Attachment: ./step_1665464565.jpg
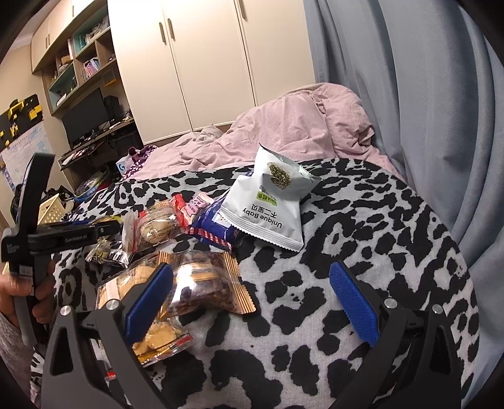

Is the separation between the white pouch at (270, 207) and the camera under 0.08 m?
no
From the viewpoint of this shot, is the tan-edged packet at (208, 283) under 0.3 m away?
yes
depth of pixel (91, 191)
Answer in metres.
1.359 m
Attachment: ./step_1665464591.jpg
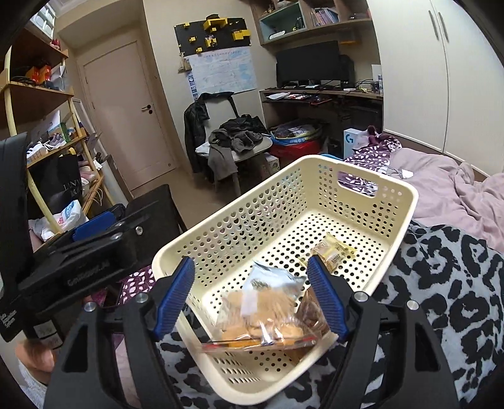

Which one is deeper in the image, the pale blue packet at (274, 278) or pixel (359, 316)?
the pale blue packet at (274, 278)
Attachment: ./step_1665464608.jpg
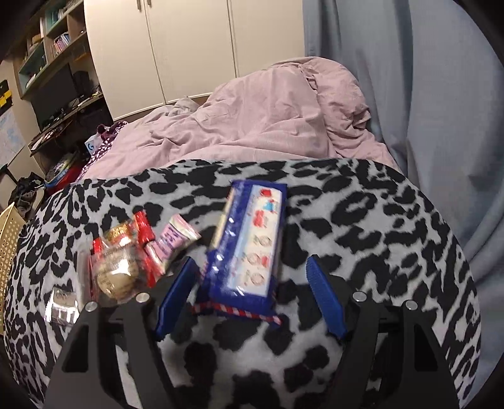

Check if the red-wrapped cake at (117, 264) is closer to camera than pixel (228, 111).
yes
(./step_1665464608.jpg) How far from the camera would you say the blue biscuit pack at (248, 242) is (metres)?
0.118 m
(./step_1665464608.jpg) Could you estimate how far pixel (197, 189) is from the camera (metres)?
0.194 m
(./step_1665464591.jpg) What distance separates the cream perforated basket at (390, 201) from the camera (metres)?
0.214 m
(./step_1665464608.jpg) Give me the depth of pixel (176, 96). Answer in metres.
0.967 m
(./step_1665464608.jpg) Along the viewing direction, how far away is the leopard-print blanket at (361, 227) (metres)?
0.149 m
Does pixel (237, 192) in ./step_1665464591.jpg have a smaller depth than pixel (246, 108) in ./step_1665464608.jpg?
no
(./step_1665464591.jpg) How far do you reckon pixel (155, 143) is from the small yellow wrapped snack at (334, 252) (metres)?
2.763 m
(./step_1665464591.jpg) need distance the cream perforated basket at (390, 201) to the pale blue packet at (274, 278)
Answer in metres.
0.188 m
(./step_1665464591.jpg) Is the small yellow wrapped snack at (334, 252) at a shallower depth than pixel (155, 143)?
yes
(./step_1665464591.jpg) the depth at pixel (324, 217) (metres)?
0.329 m
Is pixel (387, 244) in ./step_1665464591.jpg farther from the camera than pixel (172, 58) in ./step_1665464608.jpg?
no
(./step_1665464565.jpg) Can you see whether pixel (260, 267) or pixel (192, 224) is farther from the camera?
pixel (192, 224)
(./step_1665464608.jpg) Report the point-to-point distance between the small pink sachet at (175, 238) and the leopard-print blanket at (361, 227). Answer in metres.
0.156 m
